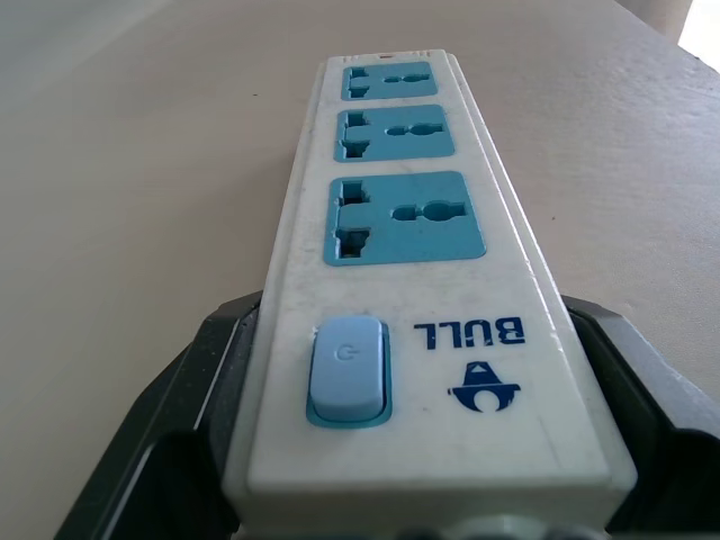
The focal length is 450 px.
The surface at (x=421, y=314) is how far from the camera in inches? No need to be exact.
3
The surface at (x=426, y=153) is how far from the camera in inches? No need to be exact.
5
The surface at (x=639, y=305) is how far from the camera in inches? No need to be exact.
5
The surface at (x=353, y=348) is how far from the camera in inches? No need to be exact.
3
